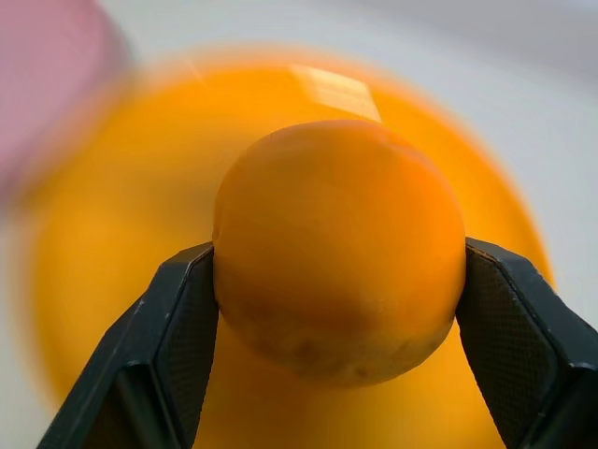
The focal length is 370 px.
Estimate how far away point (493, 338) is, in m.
0.07
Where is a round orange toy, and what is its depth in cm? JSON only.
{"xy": [339, 238], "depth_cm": 7.2}
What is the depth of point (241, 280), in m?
0.08
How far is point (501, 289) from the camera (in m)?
0.07
